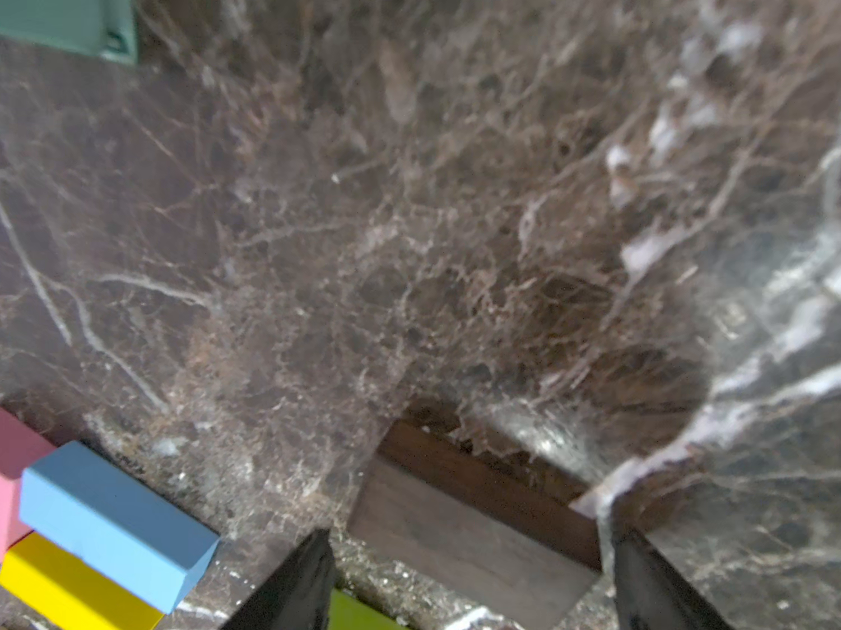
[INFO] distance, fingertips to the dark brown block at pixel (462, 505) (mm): 17
